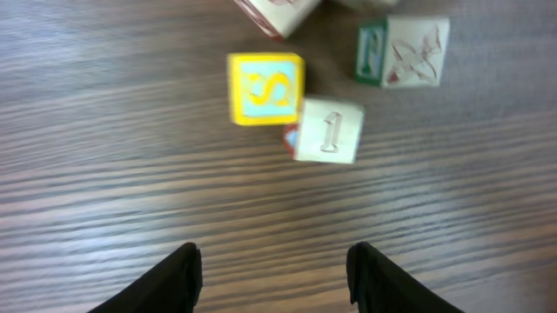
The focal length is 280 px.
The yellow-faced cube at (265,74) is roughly 3.1 centimeters across.
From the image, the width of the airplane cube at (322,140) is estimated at 3.7 centimeters.
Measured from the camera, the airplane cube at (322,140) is 13.2 centimeters away.
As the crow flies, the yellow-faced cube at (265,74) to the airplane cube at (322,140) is 4.0 centimeters.
